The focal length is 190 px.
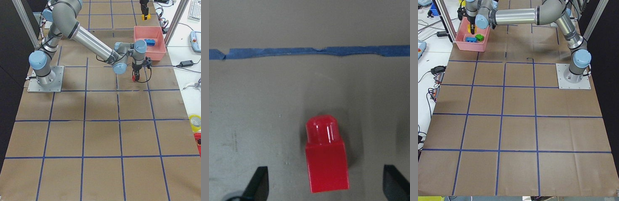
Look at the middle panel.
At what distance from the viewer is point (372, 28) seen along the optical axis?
0.17 meters

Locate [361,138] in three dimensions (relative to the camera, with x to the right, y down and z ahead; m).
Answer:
(0.048, 0.035, 0.180)

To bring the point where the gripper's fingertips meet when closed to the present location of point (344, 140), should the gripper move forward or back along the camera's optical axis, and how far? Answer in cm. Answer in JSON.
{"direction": "forward", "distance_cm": 2.1}

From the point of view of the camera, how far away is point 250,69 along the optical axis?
0.18 metres

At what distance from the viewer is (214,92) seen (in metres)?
0.18

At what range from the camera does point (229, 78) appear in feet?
0.60

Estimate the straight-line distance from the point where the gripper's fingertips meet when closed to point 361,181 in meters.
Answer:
0.05

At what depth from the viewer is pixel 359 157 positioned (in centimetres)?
18.1

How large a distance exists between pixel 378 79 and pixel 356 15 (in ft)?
0.20

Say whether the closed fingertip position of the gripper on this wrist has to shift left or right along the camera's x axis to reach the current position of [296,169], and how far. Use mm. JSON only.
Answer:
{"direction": "left", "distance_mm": 25}

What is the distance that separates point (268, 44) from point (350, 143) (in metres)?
0.12

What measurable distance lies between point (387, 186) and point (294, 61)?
0.13m

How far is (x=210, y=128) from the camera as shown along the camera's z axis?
0.611 feet

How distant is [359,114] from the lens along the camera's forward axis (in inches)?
7.03

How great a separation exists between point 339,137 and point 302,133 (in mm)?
37

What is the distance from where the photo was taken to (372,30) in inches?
6.85

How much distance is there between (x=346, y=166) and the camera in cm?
15.1

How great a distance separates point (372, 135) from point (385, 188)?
0.05 metres

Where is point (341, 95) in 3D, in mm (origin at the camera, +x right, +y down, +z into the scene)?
(29, -4, 179)

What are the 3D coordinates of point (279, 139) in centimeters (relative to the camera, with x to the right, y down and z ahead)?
(-2.8, 3.7, 18.4)

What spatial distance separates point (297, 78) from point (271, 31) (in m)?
0.05

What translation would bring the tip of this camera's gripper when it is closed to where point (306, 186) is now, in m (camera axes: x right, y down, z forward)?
(-0.015, 0.024, 0.025)
